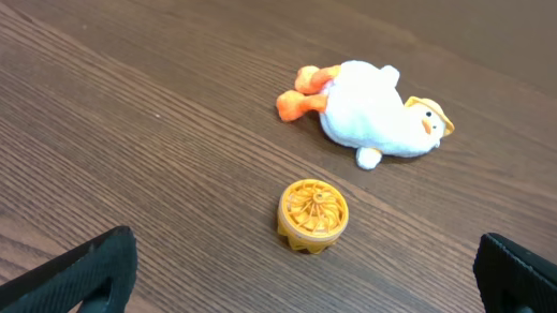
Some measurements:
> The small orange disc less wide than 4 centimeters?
nope
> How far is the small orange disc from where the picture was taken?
24.7 centimeters
